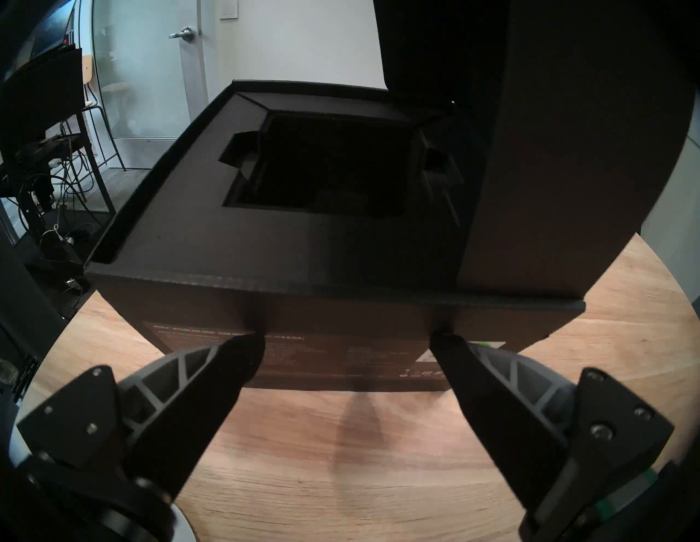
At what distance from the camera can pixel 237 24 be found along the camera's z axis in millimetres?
1372

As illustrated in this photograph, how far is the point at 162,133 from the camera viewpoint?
5.983 feet

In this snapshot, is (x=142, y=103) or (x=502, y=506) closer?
(x=502, y=506)

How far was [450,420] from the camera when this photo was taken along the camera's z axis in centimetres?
20.3

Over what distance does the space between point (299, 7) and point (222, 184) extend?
6.175 ft

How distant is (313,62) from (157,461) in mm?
1962

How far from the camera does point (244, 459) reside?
0.168m

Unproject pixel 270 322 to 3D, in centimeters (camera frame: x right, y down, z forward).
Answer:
(-3.1, 2.4, 10.5)

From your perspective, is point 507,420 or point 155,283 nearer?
point 507,420

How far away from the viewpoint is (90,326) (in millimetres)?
220

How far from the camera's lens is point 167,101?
1.663 metres

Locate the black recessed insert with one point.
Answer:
(334, 170)

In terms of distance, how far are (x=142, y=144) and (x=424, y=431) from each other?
258.8 cm

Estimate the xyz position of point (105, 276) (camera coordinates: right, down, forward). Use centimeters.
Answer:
(-8.8, 0.5, 8.4)

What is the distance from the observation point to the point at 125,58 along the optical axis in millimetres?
1424

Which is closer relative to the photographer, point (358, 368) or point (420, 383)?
point (358, 368)

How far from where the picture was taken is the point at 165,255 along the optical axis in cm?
10.0

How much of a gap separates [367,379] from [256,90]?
0.851ft
